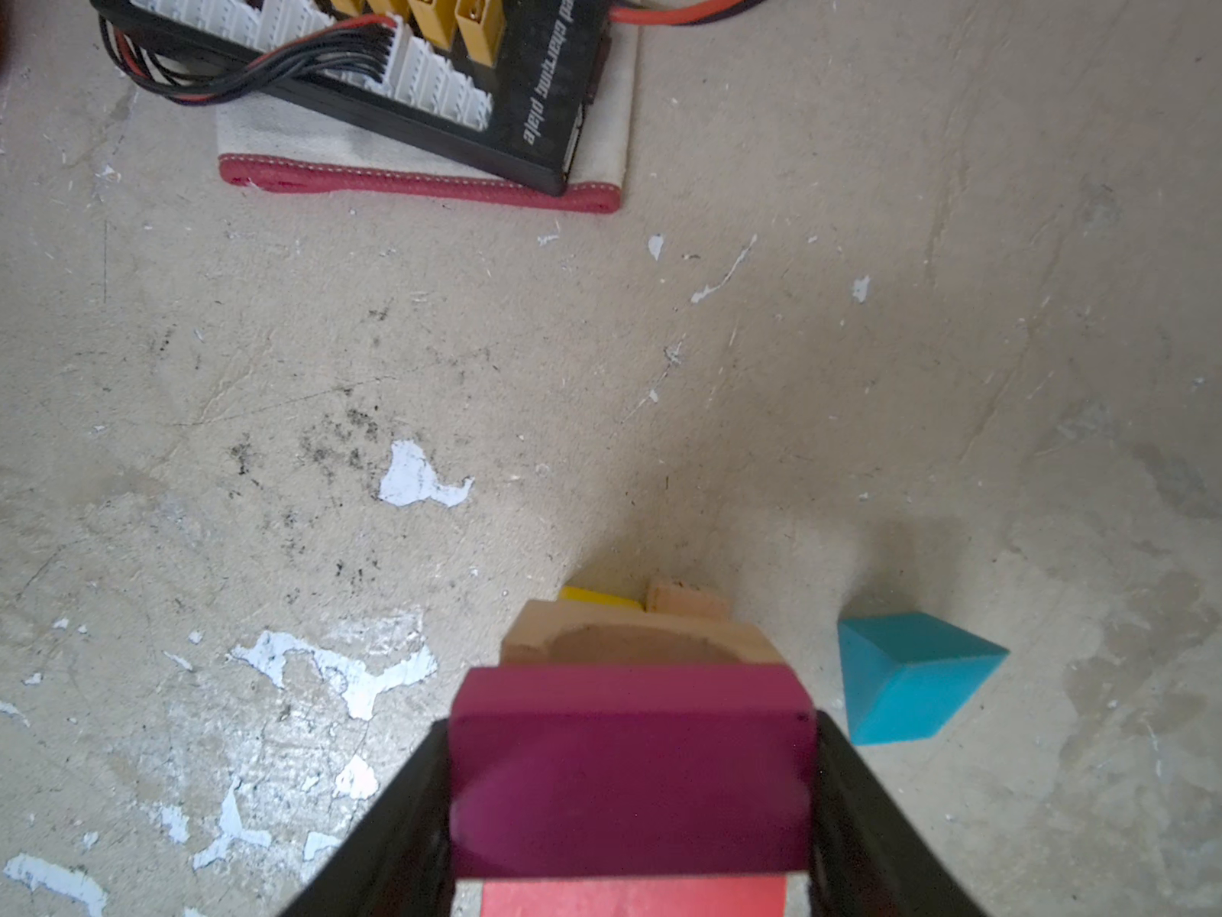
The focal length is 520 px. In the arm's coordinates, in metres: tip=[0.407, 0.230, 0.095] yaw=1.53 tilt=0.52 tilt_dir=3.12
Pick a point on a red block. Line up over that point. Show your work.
Red block: at (617, 769)
Spot straight below the gripper: (613, 751)
Offset right in the picture ≈ 0.001 m
Offset up in the picture ≈ 0.008 m (measured parallel to the ground, though from here the point appears below the landing spot)
Picture right, in the arm's axes = (cos(yaw), sin(yaw)) = (cos(1.53), sin(1.53)) = (0.041, 0.999)
Picture up, in the arm's axes = (-sin(yaw), cos(yaw)) = (-0.999, 0.041)
Move = offset right × picture right + offset up × picture up = 0.001 × (0.041, 0.999) + 0.008 × (-0.999, 0.041) = (-0.008, 0.001) m
Target = tip + move = (0.407, 0.230) + (-0.008, 0.001) = (0.399, 0.231) m
Length of the move = √((-0.008)² + 0.001²) = 0.008 m
Lined up to begin with (within 0.02 m)? 0.008 < 0.02, so yes
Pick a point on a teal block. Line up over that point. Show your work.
Teal block: at (918, 666)
Spot straight below the gripper: (613, 751)
Offset right in the picture ≈ 0.080 m
Offset up in the picture ≈ 0.000 m
Picture right, in the arm's axes = (cos(yaw), sin(yaw)) = (cos(1.53), sin(1.53)) = (0.041, 0.999)
Picture up, in the arm's axes = (-sin(yaw), cos(yaw)) = (-0.999, 0.041)
Move = offset right × picture right + offset up × picture up = 0.080 × (0.041, 0.999) + 0.000 × (-0.999, 0.041) = (0.003, 0.080) m
Target = tip + move = (0.407, 0.230) + (0.003, 0.080) = (0.410, 0.310) m
Length of the move = √(0.003² + 0.080²) = 0.080 m
Lined up to begin with (within 0.02 m)? 0.080 ≥ 0.02, so no
